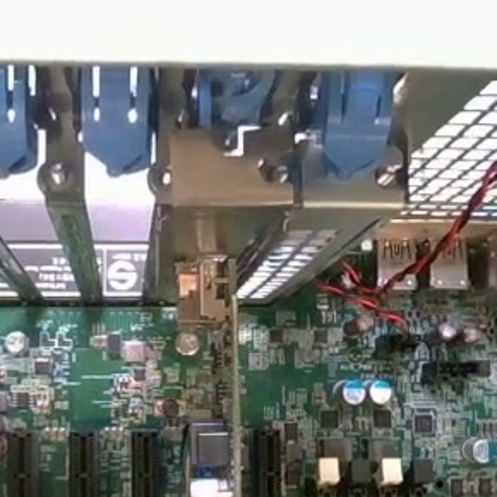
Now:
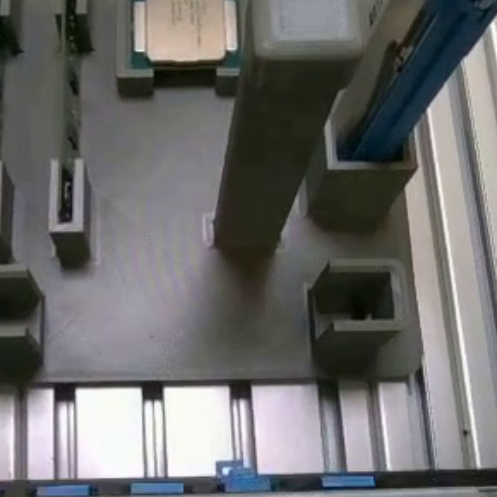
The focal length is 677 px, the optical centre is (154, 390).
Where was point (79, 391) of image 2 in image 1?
hidden
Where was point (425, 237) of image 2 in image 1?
out of view
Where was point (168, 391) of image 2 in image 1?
hidden
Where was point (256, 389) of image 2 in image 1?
hidden
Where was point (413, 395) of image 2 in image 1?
hidden
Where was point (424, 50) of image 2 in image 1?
out of view
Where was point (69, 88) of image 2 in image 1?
out of view
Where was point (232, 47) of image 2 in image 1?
out of view
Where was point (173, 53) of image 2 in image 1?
out of view
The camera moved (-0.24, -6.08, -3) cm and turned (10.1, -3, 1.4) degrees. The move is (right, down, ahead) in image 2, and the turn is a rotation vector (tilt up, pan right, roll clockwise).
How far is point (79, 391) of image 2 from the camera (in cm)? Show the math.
In image 1: hidden, so can't triangulate
Estimated depth ≈ 30.4 cm
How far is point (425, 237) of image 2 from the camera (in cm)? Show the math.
In image 1: out of view, so can't triangulate
Estimated depth ≈ 32.3 cm
